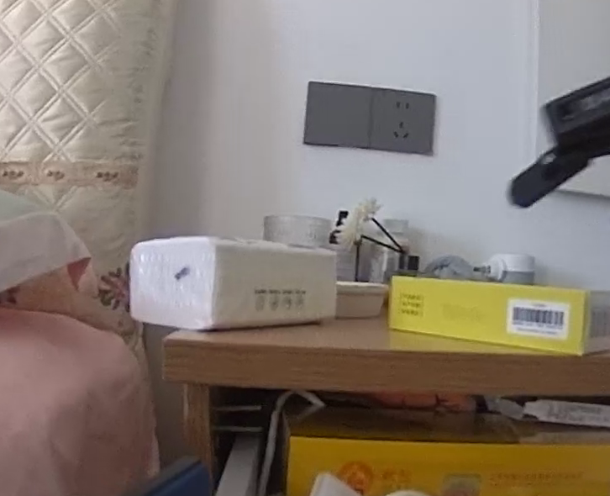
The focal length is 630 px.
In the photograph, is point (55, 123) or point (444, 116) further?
point (444, 116)

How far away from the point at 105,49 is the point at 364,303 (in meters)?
0.424

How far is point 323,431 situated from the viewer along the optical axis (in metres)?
0.368

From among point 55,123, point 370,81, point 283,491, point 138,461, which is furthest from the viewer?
point 370,81

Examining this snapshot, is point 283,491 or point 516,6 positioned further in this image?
point 516,6

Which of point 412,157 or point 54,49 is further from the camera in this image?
point 412,157

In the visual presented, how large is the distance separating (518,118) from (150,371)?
1.983ft

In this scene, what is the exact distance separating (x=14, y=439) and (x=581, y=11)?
0.882 metres

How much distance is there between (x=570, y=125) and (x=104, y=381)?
40.9cm

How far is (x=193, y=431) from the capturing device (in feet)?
1.229

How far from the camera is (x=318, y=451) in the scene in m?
0.354

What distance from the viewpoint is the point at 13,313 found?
48.1 centimetres

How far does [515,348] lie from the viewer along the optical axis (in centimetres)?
37.9

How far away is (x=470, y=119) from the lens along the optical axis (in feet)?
2.719

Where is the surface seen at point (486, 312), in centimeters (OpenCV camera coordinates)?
(12.1, 4.2, 40.2)

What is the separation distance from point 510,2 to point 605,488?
713 mm

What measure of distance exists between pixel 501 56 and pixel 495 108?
81mm

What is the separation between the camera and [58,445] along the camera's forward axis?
1.194ft

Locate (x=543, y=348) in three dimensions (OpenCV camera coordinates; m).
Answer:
(0.148, 0.062, 0.366)

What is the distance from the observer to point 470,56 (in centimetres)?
83.0

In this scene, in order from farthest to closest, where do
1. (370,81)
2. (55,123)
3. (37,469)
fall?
1. (370,81)
2. (55,123)
3. (37,469)

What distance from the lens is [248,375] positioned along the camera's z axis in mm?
349

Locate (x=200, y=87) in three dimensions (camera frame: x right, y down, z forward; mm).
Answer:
(-145, -215, 814)
